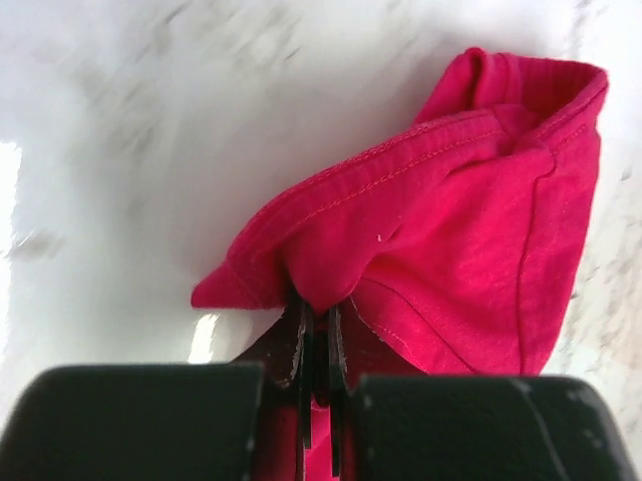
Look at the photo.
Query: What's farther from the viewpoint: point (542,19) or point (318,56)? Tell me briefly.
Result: point (542,19)
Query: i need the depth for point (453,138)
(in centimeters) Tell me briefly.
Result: The camera is 14.3 cm from point (453,138).
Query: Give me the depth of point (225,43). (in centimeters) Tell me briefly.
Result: Maybe 11.1 cm.
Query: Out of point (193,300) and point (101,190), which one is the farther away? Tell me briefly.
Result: Probably point (193,300).
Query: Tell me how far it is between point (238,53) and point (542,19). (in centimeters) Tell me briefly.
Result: About 13.5 cm apart.
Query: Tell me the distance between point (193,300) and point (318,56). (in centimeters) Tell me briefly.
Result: Just about 8.9 cm.
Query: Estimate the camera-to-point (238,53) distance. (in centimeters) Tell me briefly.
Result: Roughly 11.4 cm.
